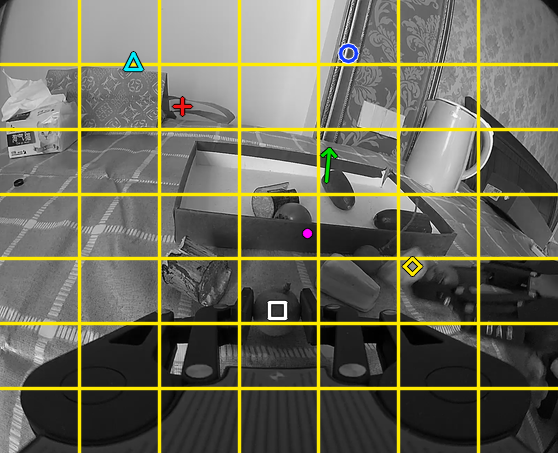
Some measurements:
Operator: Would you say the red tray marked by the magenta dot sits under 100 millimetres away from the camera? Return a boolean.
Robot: False
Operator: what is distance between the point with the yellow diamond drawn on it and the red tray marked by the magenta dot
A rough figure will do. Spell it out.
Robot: Ninety-three millimetres.
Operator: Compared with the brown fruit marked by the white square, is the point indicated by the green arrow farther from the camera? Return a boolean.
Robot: True
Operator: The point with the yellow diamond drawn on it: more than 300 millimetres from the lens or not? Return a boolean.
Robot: False
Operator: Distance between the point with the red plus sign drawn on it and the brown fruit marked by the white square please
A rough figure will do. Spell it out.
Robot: Six hundred fifty millimetres.
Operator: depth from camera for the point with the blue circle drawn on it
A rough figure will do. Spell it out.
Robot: Six hundred one millimetres.
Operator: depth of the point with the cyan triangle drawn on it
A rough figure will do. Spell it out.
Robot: Five hundred seventy-two millimetres.
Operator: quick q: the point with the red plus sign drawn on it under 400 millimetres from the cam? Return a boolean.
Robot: False
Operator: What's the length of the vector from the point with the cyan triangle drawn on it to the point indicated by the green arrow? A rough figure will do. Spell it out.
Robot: Six hundred forty-one millimetres.
